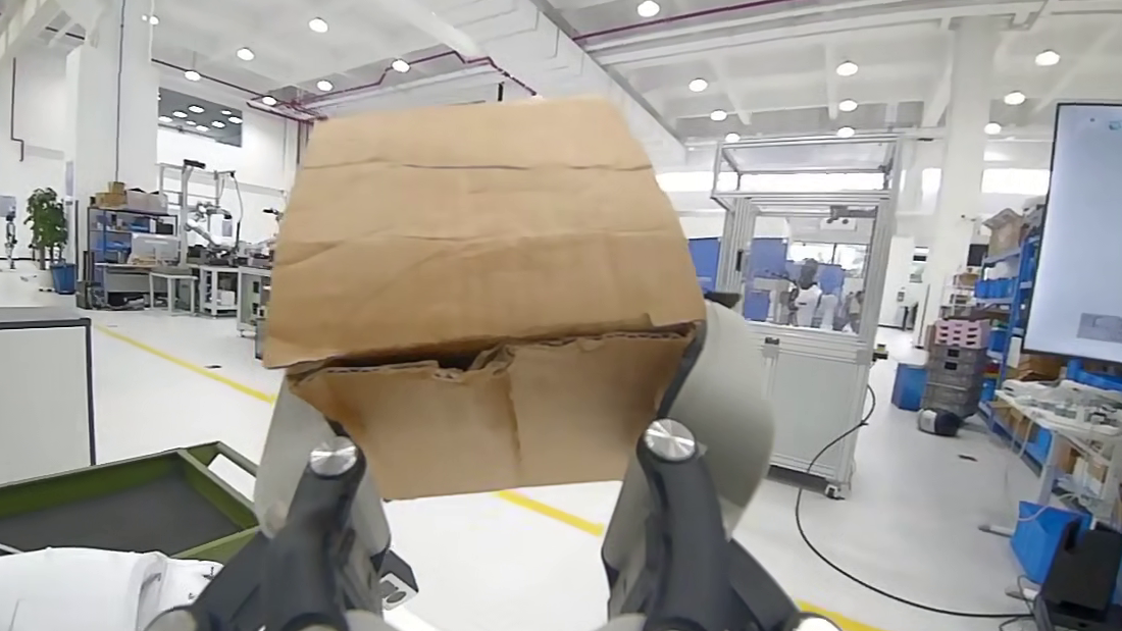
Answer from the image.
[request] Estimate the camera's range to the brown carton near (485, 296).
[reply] 9.5 cm
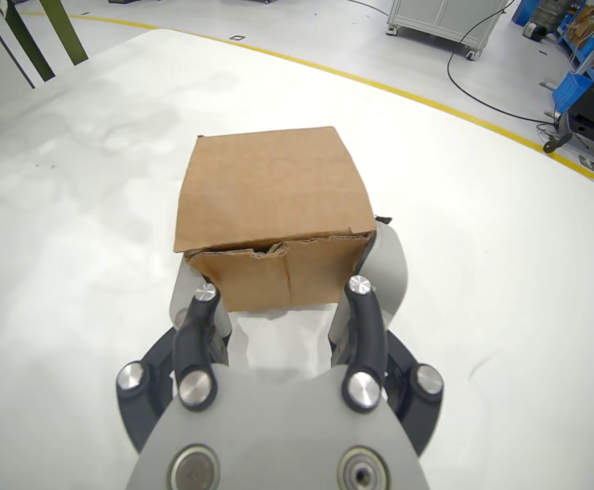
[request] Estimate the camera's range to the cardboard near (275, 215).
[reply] 9.7 cm
